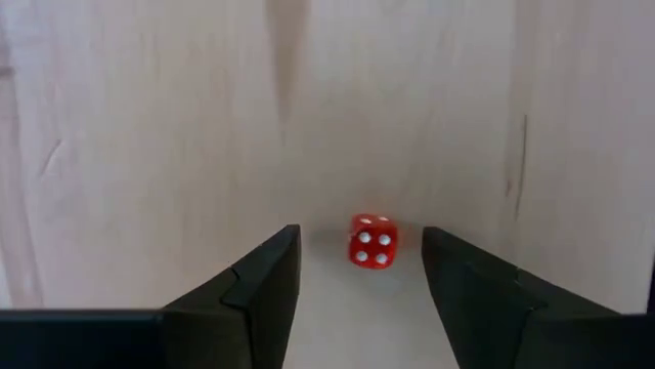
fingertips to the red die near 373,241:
0.8 cm
